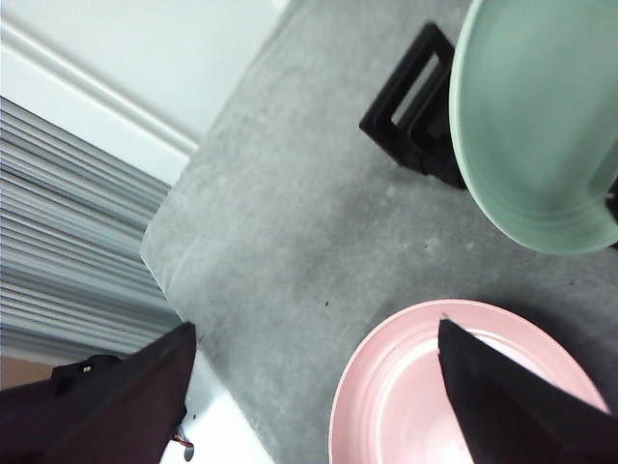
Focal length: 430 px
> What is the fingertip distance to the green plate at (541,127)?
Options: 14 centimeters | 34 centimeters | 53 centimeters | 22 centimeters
22 centimeters
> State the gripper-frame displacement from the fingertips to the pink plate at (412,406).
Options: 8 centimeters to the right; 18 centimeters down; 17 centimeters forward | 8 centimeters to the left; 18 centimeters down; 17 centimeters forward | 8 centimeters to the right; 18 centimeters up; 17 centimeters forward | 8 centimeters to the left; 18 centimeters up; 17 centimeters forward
8 centimeters to the right; 18 centimeters down; 17 centimeters forward
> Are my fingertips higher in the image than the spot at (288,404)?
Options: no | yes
yes
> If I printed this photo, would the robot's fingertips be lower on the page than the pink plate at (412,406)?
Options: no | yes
no
